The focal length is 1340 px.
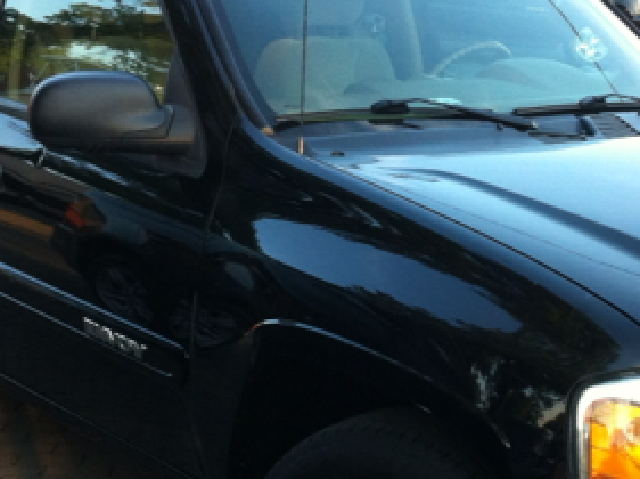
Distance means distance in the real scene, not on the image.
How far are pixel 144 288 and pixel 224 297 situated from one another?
0.32m

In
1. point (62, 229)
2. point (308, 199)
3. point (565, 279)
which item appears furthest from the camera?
point (62, 229)

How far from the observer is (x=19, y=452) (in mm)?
4818

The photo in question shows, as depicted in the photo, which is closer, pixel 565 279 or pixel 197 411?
pixel 565 279

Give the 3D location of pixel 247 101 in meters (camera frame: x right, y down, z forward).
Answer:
(-0.17, -0.32, 3.15)

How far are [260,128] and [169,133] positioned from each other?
220 mm

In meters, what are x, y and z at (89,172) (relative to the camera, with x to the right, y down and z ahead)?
(-0.57, -0.17, 3.44)

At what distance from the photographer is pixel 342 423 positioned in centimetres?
275

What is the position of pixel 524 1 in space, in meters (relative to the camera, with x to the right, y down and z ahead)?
(0.61, -0.71, 3.97)

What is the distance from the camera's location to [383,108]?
132 inches

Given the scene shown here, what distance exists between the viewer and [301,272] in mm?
2797

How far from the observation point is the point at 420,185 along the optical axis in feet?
9.34

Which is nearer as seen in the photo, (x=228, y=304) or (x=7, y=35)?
(x=228, y=304)

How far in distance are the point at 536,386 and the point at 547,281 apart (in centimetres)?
21

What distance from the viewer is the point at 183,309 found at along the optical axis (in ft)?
10.2

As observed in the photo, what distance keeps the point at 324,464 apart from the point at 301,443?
0.45 ft

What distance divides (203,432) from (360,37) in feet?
3.60

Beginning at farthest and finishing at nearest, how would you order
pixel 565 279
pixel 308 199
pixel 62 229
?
pixel 62 229, pixel 308 199, pixel 565 279

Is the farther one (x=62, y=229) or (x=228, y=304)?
(x=62, y=229)

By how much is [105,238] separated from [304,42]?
0.69m

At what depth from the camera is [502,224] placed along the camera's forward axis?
2653 mm

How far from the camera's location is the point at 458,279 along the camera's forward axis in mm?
2536

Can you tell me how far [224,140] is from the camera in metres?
3.11
